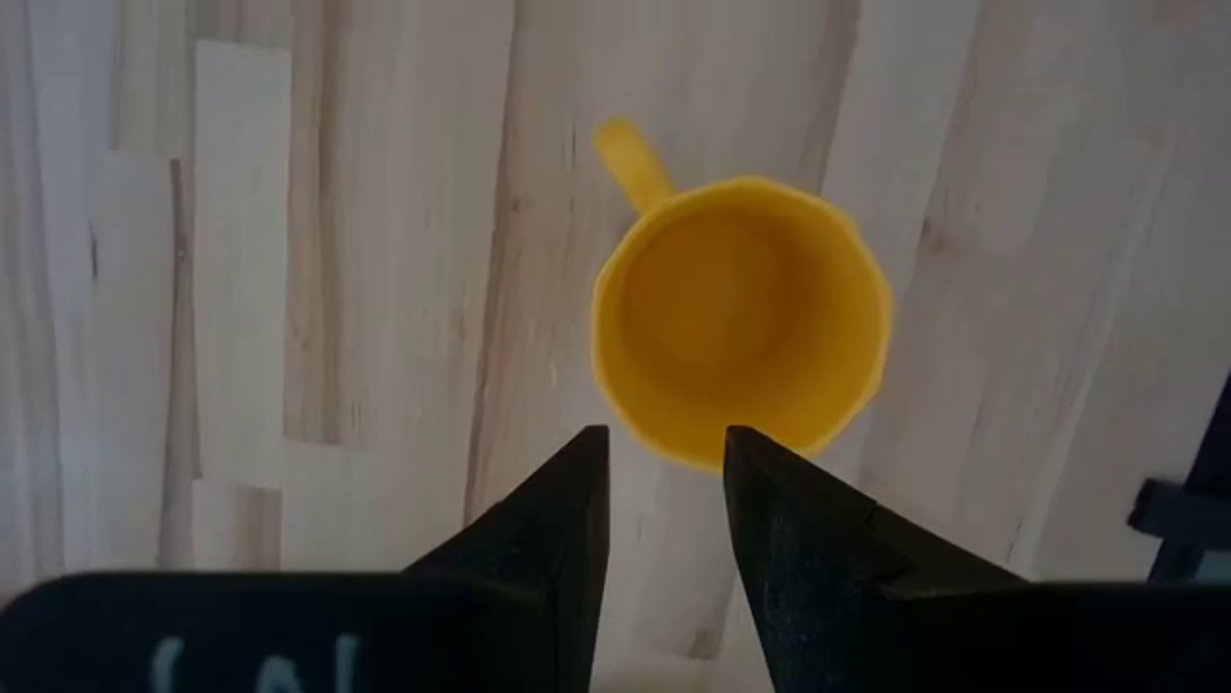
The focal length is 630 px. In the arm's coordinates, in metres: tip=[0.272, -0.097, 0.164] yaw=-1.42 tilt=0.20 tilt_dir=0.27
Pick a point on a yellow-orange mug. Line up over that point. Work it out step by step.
Yellow-orange mug: at (745, 297)
Going straight down, the gripper lands at: (654, 340)
Error right in the image ≈ 0.040 m
Error up in the image ≈ 0.018 m
Image right, in the arm's axes = (cos(yaw), sin(yaw)) = (cos(-1.42), sin(-1.42)) = (0.150, -0.989)
Image up, in the arm's axes = (-sin(yaw), cos(yaw)) = (0.989, 0.150)
Move = error right × image right + error up × image up = 0.040 × (0.150, -0.989) + 0.018 × (0.989, 0.150) = (0.024, -0.037) m
Target = tip + move = (0.272, -0.097) + (0.024, -0.037) = (0.296, -0.134) m
Distance to move = √(0.024² + (-0.037)²) = 0.044 m
Lined up already (within 0.02 m)? 0.044 ≥ 0.02, so no
